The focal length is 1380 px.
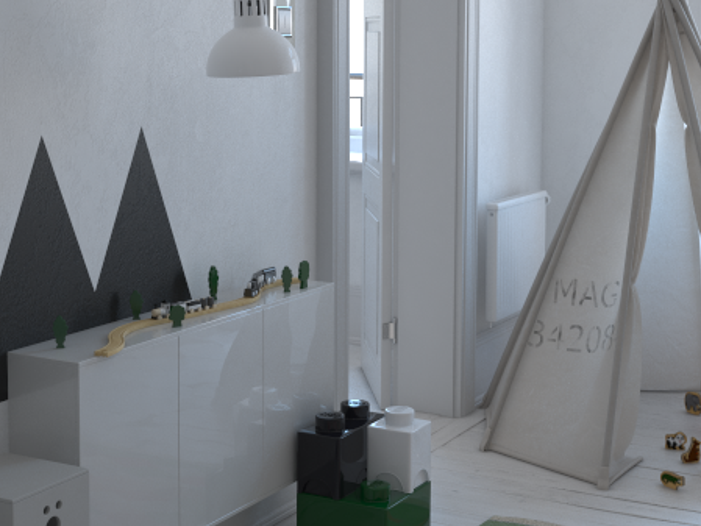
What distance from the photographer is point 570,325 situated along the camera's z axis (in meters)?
4.16

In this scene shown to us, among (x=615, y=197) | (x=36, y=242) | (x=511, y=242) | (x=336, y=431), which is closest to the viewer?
(x=36, y=242)

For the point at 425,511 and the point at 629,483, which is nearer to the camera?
the point at 425,511

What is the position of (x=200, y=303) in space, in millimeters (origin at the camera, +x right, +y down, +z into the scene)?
(-328, 87, 3057)

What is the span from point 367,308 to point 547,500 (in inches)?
54.3

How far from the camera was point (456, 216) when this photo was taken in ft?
14.6

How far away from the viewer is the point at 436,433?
4.37 metres

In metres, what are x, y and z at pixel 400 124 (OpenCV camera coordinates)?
(0.16, -0.45, 4.48)

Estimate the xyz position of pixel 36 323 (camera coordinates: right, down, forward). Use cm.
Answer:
(-62, 12, 277)

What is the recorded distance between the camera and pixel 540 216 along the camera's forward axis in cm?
490

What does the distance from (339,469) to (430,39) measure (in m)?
1.65

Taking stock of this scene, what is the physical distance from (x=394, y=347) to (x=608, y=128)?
103cm

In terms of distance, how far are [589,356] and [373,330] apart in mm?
944

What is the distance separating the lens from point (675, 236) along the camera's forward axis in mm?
4559

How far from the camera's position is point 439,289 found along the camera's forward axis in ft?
14.8

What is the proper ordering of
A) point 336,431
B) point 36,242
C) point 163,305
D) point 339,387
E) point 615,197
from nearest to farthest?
point 36,242
point 163,305
point 336,431
point 339,387
point 615,197

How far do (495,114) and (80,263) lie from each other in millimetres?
2191

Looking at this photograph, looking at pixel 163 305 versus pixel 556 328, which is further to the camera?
pixel 556 328

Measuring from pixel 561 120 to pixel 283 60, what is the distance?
2.39 metres

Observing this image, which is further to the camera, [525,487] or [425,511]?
[525,487]

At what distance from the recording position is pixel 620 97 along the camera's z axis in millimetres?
4179

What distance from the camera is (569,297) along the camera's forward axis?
4181 mm

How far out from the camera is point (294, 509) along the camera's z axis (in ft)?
12.0
